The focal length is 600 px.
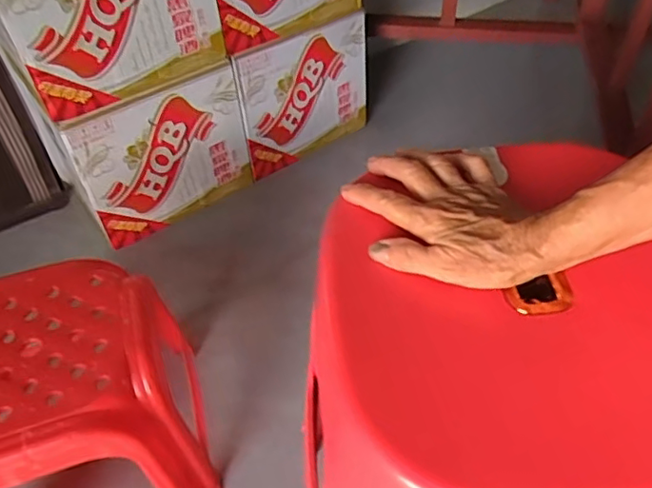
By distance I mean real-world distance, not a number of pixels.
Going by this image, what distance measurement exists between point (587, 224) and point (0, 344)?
25.43 inches

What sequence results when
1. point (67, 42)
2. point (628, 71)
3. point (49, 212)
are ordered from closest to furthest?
point (67, 42) < point (628, 71) < point (49, 212)

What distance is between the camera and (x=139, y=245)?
114.0 centimetres

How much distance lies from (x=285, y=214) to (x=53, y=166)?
0.447 m

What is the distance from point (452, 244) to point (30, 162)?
3.264 feet

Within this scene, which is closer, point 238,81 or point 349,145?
point 238,81

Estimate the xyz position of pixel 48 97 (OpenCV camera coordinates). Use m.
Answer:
(-0.400, -0.214, 0.885)

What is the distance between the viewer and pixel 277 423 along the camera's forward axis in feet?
2.865

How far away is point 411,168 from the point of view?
0.425m

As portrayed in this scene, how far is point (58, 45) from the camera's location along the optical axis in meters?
0.842

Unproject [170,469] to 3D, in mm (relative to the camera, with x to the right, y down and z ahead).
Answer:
(-178, 260, 741)

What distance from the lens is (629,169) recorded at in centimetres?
33.7

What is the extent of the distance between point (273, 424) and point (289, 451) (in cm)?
4.3

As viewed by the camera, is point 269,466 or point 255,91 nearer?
point 269,466

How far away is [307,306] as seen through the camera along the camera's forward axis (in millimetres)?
989

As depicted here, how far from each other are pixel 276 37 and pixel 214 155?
0.802ft

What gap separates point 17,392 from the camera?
2.224ft

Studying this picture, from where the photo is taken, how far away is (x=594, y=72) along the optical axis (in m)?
1.239

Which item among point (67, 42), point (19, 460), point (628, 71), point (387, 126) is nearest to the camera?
point (19, 460)

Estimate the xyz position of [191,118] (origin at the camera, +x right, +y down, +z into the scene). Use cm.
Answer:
(-23.0, -21.9, 104.1)

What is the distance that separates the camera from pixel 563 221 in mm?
353

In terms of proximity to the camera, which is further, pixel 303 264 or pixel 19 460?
pixel 303 264

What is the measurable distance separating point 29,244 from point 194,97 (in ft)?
1.357
